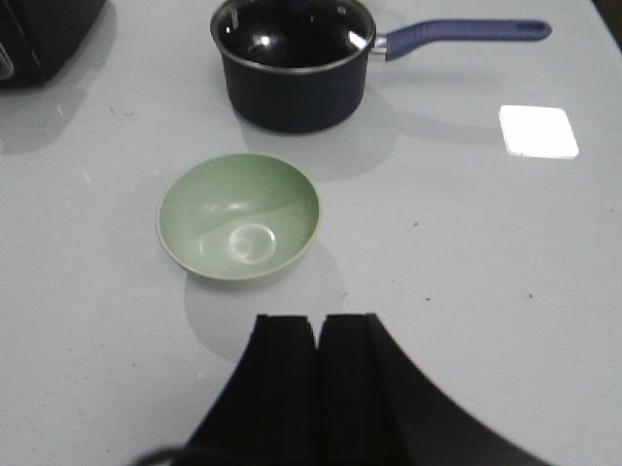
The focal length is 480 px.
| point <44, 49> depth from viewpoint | 21.4 inches |
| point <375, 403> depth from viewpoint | 3.4 inches |
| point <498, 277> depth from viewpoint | 16.7 inches |
